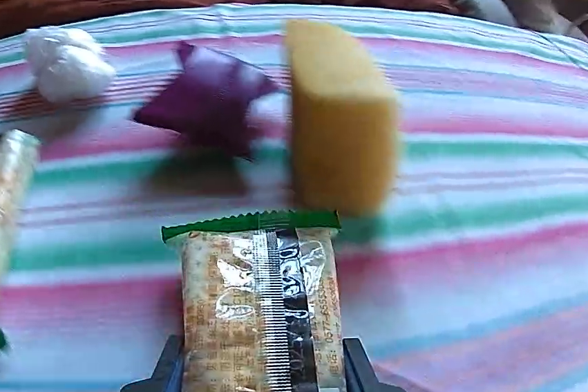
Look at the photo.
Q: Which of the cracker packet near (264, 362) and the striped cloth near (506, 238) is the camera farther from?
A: striped cloth
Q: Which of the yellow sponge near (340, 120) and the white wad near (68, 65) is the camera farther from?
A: white wad
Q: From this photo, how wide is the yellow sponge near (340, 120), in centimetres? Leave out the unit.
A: 3.9
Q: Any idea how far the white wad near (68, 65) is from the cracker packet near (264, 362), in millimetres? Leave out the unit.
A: 180
